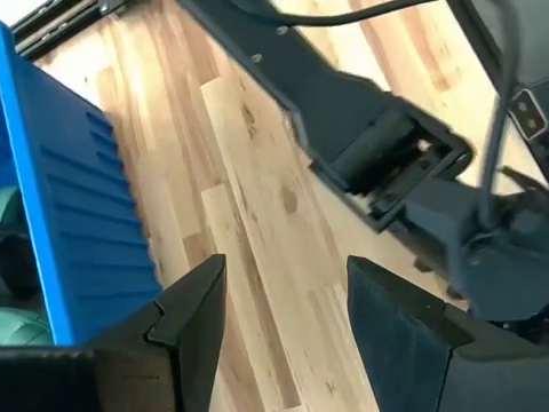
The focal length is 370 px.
The surface at (x=278, y=73) and the bin at (x=40, y=196) are 9.1 inches apart.
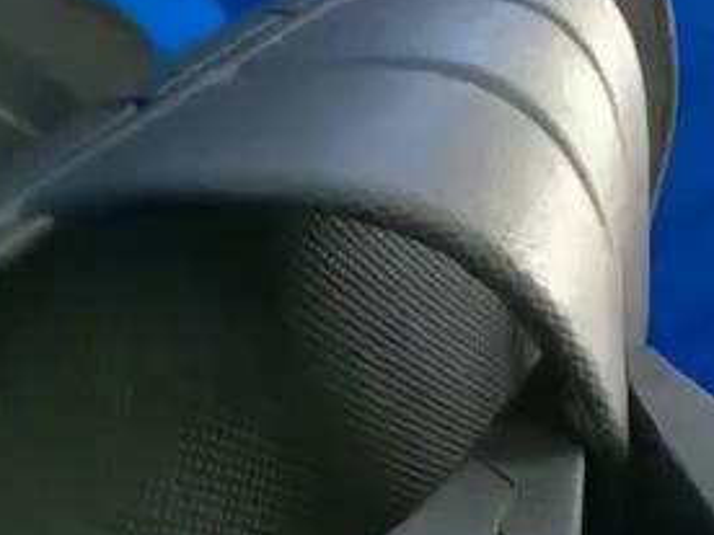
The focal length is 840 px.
The surface at (x=21, y=308) and the surface at (x=166, y=280) are 0.8 inches apart.
